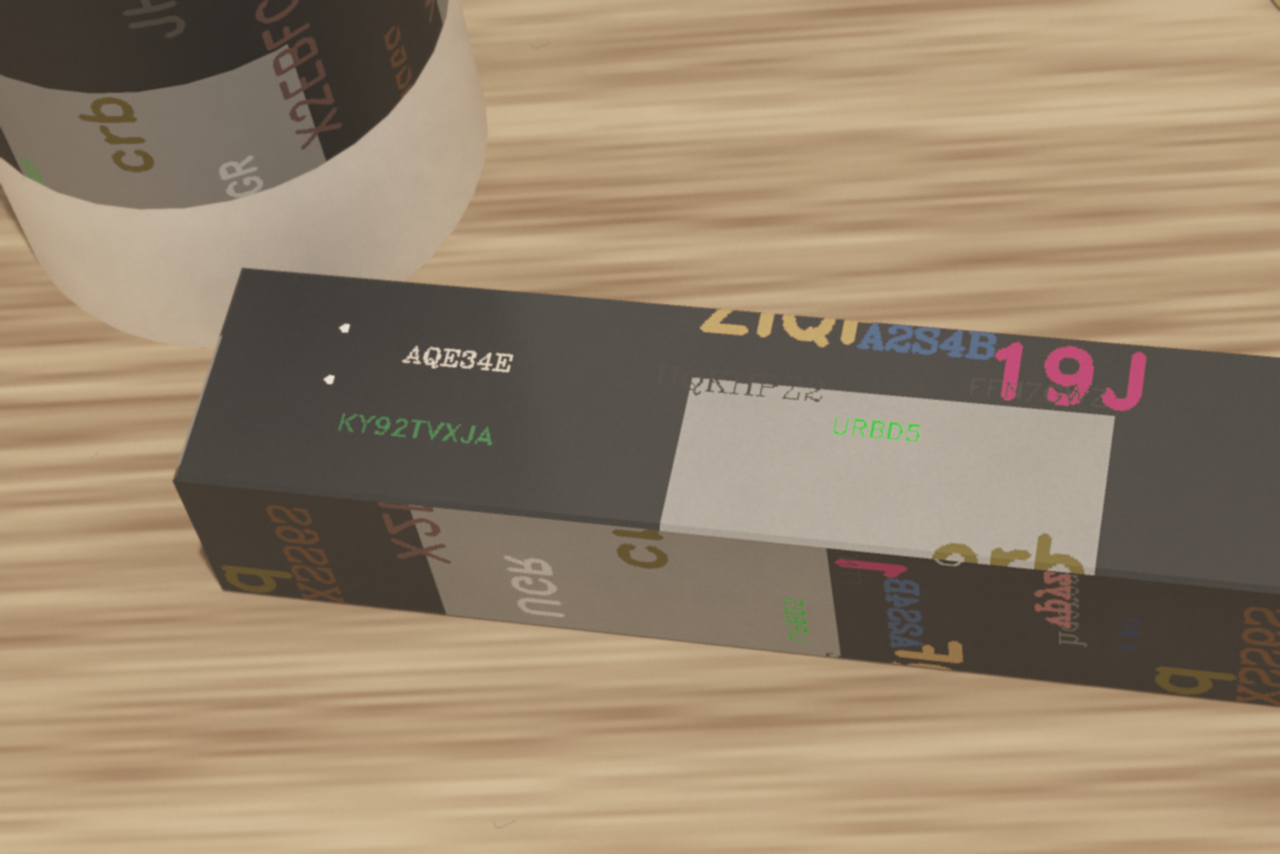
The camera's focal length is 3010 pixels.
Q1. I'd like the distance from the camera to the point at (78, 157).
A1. 0.491 m

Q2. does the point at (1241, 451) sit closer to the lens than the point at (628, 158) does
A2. yes

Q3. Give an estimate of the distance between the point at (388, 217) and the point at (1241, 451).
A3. 0.155 m

